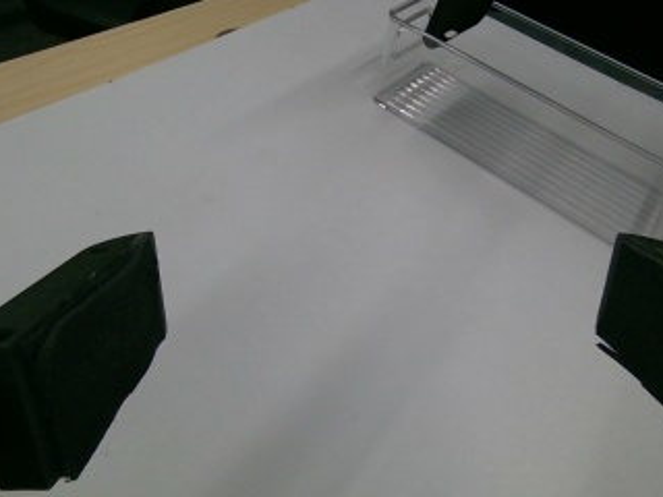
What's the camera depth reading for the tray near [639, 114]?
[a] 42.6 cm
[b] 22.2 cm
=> [a]
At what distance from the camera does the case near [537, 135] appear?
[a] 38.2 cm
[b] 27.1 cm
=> [a]
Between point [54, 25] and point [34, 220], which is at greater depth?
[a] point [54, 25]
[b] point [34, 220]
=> [a]
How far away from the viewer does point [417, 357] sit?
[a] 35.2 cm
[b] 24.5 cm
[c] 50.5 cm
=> [b]
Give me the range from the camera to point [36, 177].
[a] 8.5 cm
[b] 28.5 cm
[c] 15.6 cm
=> [b]
